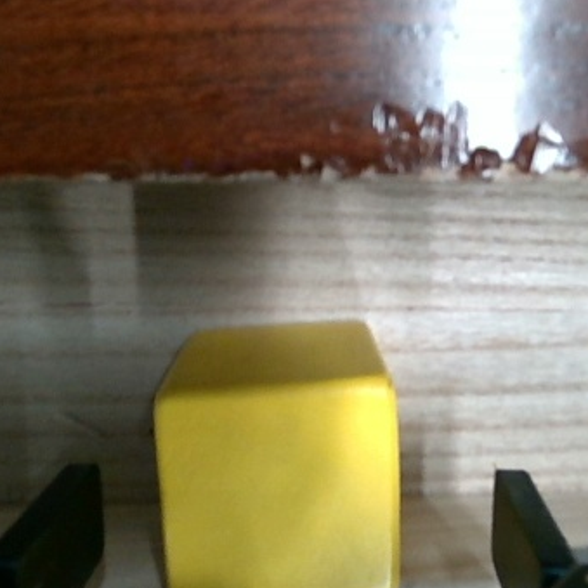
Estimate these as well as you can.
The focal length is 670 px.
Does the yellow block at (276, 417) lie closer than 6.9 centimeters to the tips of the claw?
yes
